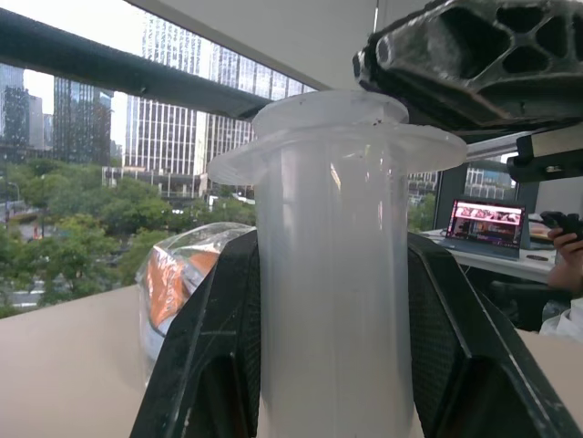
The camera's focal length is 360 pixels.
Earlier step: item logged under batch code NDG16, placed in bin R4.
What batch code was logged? NDG16
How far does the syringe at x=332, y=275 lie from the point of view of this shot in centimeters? 7.5 centimeters
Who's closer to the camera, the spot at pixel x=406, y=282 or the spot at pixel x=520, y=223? the spot at pixel x=406, y=282
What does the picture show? A black gripper holding a translucent plastic tube in a room with large windows overlooking trees and tall buildings.
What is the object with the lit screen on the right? A laptop
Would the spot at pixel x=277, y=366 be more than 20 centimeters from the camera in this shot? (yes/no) no
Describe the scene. A black gripper holds a translucent, flanged plastic tube, like a syringe barrel, upright in front of the camera. Behind it are a light-coloured surface with a clear plastic bag holding something orange and white, and a laptop on a desk to the right. Large windows look out on green trees and tall buildings.
